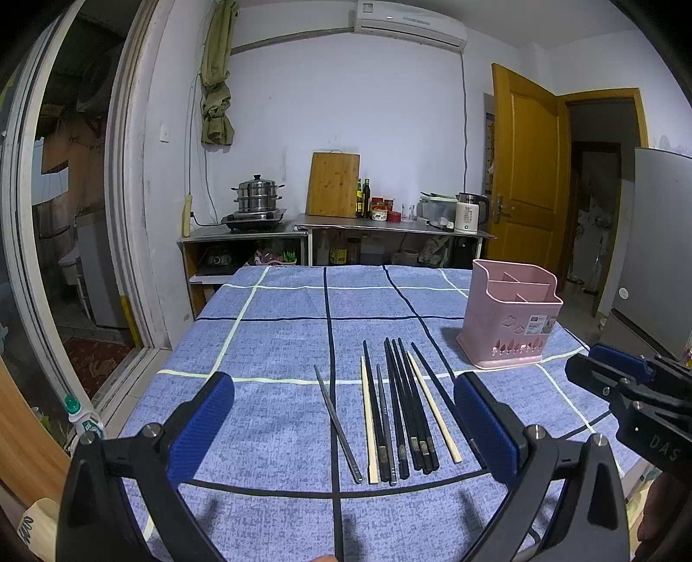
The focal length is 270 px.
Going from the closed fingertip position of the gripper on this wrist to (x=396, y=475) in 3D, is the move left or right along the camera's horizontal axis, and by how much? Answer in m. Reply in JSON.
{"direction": "right", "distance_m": 0.050}

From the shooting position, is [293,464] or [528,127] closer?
[293,464]

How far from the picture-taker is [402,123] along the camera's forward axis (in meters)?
1.52

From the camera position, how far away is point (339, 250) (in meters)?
1.70

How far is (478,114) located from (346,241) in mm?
1453

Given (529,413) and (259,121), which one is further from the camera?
(259,121)

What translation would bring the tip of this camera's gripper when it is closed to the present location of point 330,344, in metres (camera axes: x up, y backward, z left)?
(-0.037, -0.269, 0.018)

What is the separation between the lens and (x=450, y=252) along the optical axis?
1825 mm

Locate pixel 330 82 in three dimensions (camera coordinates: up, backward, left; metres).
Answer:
(1.461, -1.375, 0.077)

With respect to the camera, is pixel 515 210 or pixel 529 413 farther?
pixel 515 210

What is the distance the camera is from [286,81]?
1.34 m

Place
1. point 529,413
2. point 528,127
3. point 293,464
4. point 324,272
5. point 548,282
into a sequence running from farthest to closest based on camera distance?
1. point 528,127
2. point 324,272
3. point 548,282
4. point 529,413
5. point 293,464

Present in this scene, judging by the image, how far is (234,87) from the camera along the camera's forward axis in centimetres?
130.2

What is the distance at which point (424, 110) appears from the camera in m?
1.47

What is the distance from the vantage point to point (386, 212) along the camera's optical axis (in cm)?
161.9

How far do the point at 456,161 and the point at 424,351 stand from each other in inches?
70.14

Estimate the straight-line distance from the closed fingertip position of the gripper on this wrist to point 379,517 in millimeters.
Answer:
154

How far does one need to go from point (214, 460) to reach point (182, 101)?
166.0 cm

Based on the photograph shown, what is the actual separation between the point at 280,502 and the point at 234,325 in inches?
12.49

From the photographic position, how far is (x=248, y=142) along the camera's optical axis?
149.7cm

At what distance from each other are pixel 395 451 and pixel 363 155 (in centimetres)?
176.0

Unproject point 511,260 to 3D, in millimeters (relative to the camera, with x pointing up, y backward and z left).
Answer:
(255, -1573, -1184)

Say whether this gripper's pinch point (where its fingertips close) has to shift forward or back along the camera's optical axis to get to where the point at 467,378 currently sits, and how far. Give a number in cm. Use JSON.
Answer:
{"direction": "back", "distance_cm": 3.4}

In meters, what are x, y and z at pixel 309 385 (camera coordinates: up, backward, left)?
(-0.110, -0.317, 0.040)

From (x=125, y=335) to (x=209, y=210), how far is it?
3.378 feet

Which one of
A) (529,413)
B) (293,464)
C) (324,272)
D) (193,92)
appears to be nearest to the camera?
(293,464)

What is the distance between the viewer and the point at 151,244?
1010 mm
